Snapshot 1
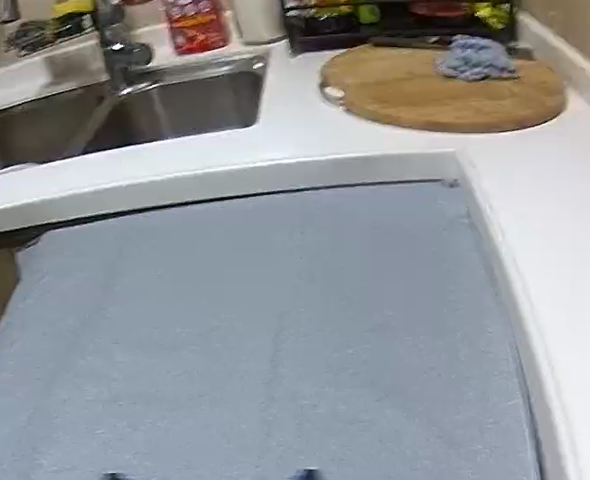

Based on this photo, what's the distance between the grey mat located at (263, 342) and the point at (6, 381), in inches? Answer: 9.8 inches
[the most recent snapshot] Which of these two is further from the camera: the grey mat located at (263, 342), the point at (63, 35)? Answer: The point at (63, 35)
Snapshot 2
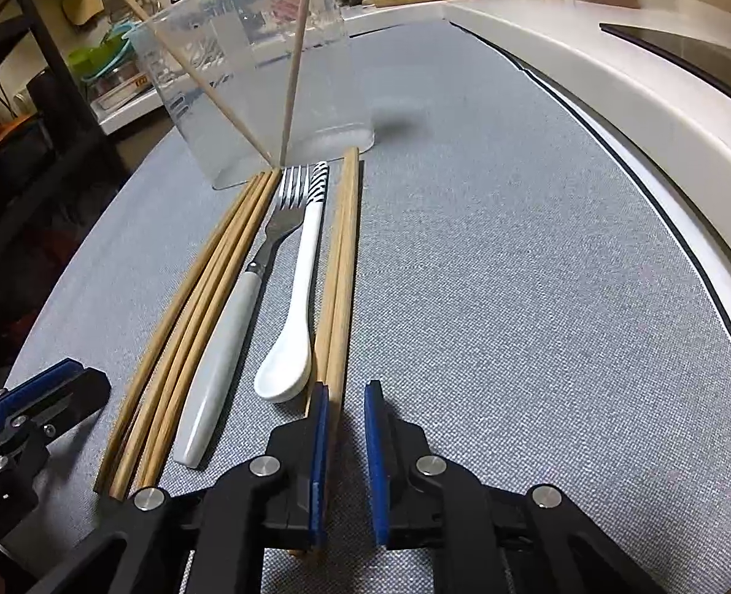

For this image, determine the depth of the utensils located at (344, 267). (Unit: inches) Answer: 6.9 inches
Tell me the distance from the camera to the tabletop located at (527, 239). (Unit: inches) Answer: 6.5 inches
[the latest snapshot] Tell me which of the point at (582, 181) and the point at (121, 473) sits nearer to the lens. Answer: The point at (121, 473)
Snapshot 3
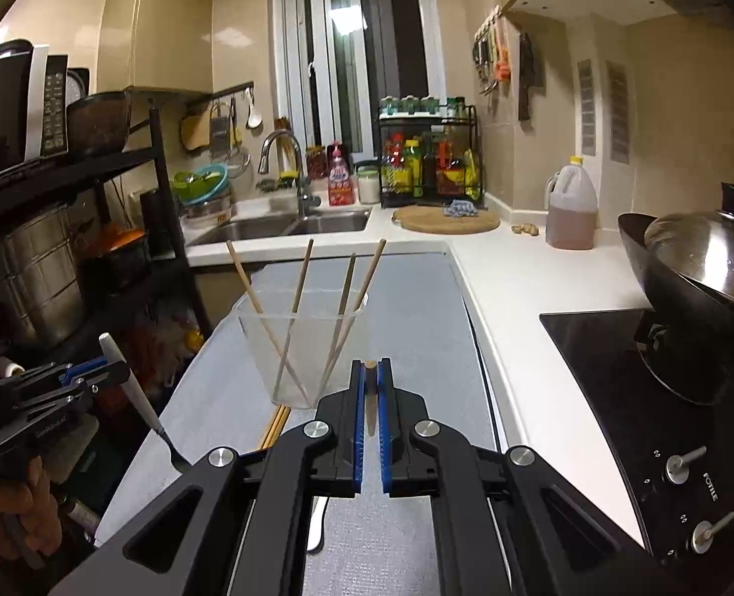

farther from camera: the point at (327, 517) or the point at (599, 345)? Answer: The point at (599, 345)
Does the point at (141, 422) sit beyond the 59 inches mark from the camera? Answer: No
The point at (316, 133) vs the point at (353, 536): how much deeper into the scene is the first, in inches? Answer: 42.1 inches
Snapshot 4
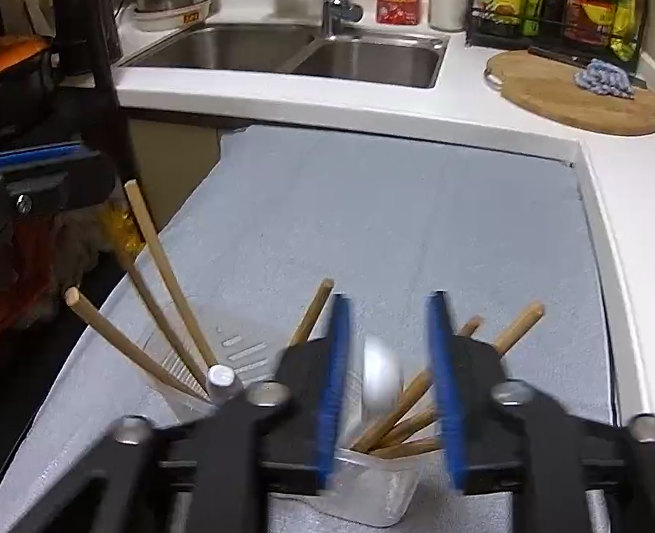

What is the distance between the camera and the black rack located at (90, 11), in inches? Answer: 24.1 inches
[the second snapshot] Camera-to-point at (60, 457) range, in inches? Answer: 5.5 inches
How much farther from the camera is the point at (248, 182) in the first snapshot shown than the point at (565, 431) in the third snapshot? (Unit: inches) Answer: 15.0 inches
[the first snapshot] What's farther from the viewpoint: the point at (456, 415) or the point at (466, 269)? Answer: The point at (466, 269)
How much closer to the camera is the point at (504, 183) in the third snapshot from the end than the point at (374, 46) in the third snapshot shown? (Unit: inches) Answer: 33.5 inches
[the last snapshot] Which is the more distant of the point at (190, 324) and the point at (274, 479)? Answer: The point at (190, 324)
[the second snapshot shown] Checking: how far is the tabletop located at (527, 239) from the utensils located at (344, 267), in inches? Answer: 3.5 inches
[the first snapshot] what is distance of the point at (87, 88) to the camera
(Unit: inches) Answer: 41.1 inches
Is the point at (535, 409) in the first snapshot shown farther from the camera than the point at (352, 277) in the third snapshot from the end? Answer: Yes
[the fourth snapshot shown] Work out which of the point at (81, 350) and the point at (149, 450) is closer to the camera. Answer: The point at (149, 450)
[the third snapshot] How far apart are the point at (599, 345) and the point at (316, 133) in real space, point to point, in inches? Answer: 55.3 inches
